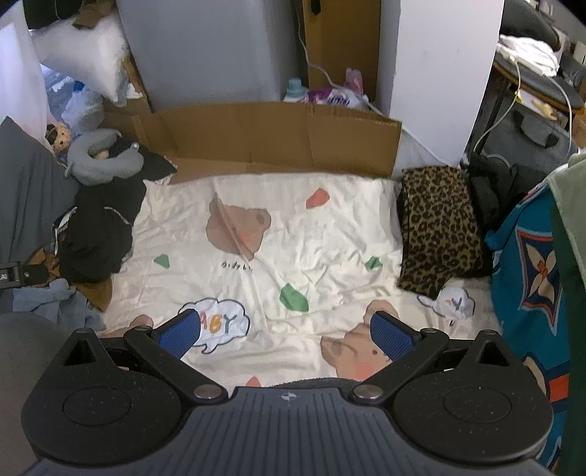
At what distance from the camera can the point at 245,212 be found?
734 millimetres

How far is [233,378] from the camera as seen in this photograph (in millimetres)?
493

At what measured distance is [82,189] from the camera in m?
0.680

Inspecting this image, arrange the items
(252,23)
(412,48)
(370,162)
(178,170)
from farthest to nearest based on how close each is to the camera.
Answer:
(178,170)
(370,162)
(252,23)
(412,48)

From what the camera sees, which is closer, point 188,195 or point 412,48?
point 412,48

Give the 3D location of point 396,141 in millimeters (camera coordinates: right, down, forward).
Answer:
(276, -274, 632)

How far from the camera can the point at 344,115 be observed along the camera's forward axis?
644 millimetres

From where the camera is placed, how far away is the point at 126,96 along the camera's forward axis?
2.269ft

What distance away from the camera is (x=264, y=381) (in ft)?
1.590

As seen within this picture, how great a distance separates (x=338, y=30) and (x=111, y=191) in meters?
0.902

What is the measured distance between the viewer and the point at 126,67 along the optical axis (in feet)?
2.068

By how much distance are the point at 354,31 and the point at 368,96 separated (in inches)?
10.12

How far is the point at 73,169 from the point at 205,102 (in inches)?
19.41

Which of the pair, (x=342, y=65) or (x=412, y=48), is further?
(x=342, y=65)

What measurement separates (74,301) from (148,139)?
64.6 cm

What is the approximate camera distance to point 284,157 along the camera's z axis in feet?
2.682

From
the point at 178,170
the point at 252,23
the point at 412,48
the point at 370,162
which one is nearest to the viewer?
the point at 412,48

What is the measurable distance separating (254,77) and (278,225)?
43.5cm

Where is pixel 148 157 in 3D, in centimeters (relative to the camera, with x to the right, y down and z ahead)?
(-51.4, -32.9, 86.7)

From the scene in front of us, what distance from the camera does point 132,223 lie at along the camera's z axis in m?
0.738

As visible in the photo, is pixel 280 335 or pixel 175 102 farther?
pixel 175 102

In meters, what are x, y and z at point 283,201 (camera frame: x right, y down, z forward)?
(-0.016, -0.128, 0.747)

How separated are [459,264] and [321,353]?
358 millimetres
